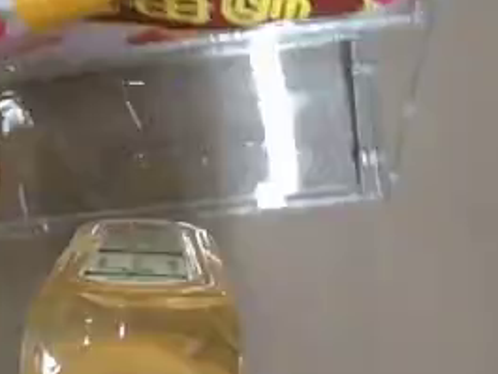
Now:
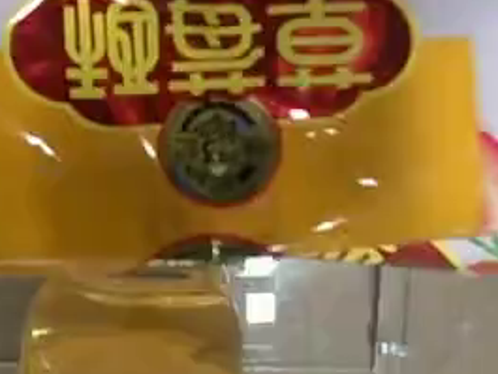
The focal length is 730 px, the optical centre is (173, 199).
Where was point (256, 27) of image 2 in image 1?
out of view
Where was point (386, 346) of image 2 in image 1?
[365, 156]
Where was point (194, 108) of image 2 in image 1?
out of view
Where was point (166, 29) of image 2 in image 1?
out of view
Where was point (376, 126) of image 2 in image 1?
out of view
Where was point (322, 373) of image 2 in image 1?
[316, 189]
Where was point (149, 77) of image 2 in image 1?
out of view
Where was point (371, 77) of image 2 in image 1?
out of view
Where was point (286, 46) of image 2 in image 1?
out of view
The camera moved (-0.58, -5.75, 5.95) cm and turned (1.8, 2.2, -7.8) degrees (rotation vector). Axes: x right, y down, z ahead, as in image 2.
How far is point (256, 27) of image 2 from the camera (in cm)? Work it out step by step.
Match in image 1: out of view, so can't triangulate
Estimated depth: about 11.2 cm
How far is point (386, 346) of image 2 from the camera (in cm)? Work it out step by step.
Match in image 1: (365, 156)
Lens distortion: small
Without the rotation = (365, 156) rotated by (-1.8, -2.2, 7.8) degrees = (338, 203)
Disparity in y = 203 - 346 = -143 px
Pixels from centre = 203 - 199 = 4 px
Depth = (focal length * move down - pixels from centre * move ahead) / disparity = (730 * (-5.75) - 4 * 5.95) / (-143) = (-4197.5 - 23.8) / (-143) = -4221.3 / (-143) = 29.5 cm
